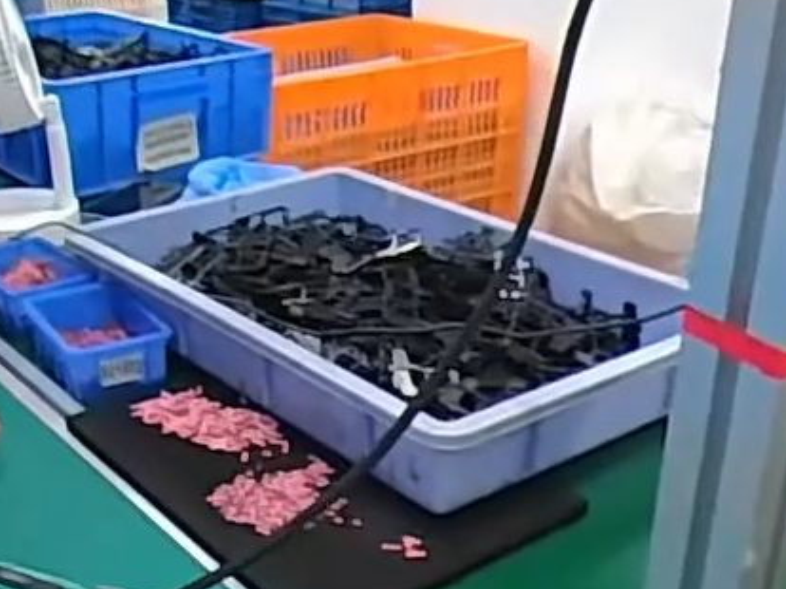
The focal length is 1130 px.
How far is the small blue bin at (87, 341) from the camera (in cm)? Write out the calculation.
Edges: (24, 336), (171, 336)
True span ≈ 13.9 cm
Span in pixels = 171 - 24 = 147 px
Depth = focal length · true span / span in pixels = 1130 · 13.9 / 147 = 106.9 cm
